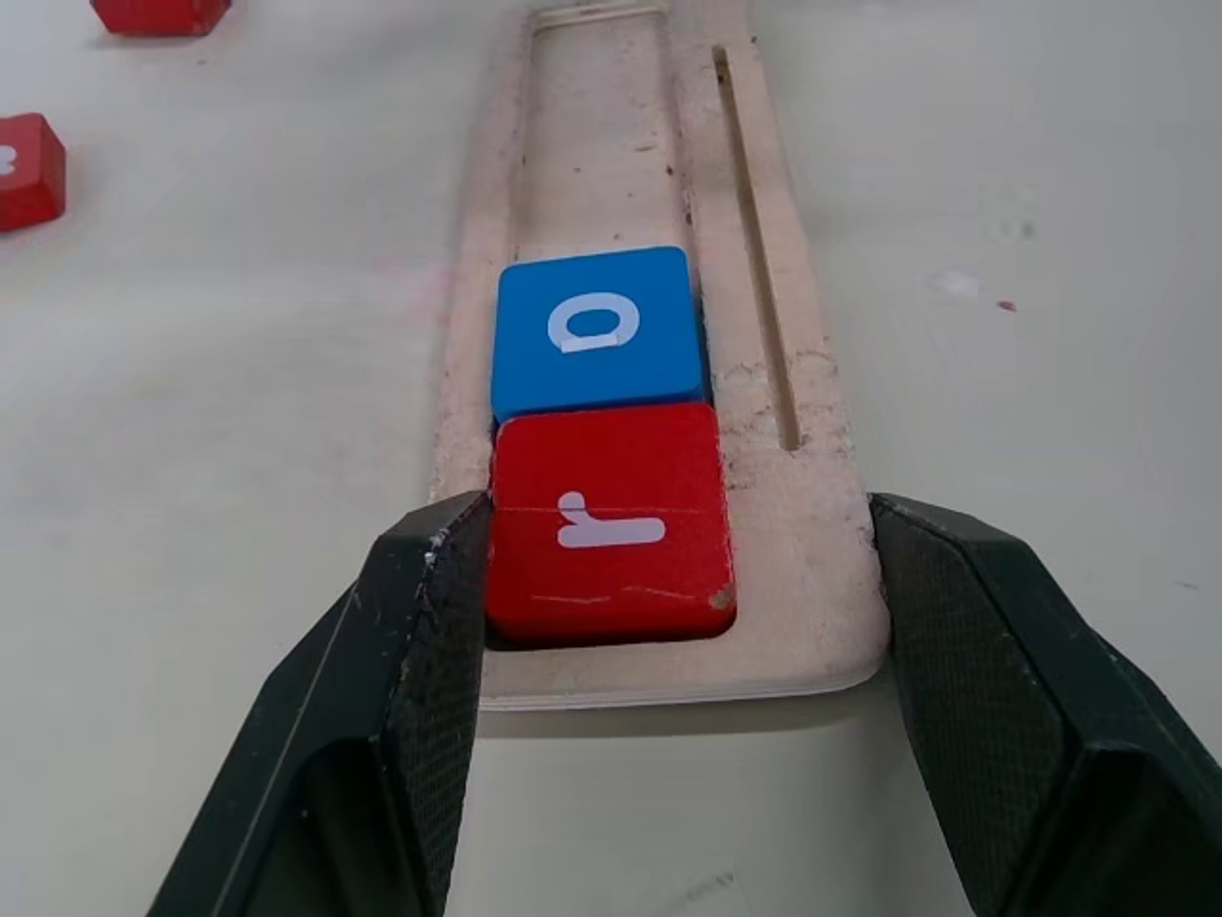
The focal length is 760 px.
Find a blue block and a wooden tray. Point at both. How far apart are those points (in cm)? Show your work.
Blue block: pixel (596, 329), depth ~ 11.2 cm
Wooden tray: pixel (625, 134), depth ~ 15.3 cm
Gap in the image plane ~ 4.8 cm
Depth gap = 15.3 - 11.2 = 4.1 cm
Straight-line distance = sqrt(gap in the image plane**2 + depth gap**2) = sqrt(4.8**2 + 4.1**2) = 6.3 cm
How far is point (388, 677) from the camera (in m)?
0.06
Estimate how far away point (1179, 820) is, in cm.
5.6
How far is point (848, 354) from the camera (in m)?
0.12
